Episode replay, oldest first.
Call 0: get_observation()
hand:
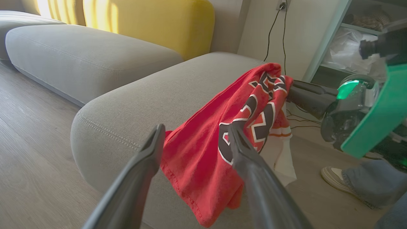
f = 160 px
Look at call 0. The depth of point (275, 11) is 117.2 centimeters.
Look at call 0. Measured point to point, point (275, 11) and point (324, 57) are 49.1 centimeters apart.
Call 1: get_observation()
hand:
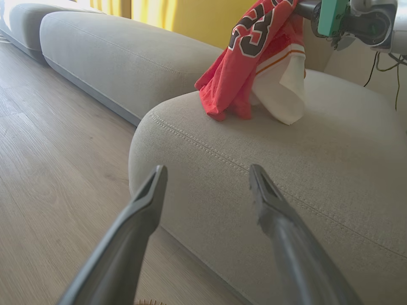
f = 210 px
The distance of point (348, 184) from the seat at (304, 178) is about 6.9 centimeters.
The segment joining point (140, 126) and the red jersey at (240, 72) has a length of 22.9 centimeters.
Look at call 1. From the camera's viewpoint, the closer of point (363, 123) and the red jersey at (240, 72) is the red jersey at (240, 72).
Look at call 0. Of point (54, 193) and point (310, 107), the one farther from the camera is point (54, 193).
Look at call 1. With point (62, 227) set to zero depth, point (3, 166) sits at 12.6 centimeters.
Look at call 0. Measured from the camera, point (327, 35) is 105.0 centimeters away.
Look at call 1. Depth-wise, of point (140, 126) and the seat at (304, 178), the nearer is the seat at (304, 178).
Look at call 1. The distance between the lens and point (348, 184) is 29.6 centimeters.
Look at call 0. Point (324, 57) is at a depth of 107.8 centimeters.
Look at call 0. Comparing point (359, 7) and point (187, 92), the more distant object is point (359, 7).
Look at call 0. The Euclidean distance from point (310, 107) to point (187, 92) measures 35.2 centimeters.
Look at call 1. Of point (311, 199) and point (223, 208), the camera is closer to point (311, 199).
